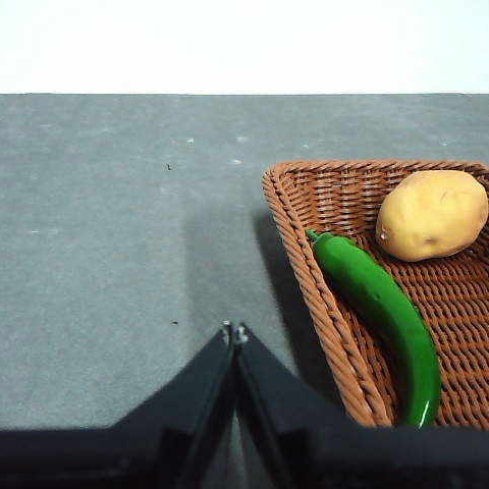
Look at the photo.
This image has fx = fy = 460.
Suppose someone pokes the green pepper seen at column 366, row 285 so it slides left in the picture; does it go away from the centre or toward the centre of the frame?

toward the centre

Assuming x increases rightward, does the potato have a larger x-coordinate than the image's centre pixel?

yes

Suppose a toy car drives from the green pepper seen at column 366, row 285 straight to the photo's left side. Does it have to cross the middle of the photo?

yes

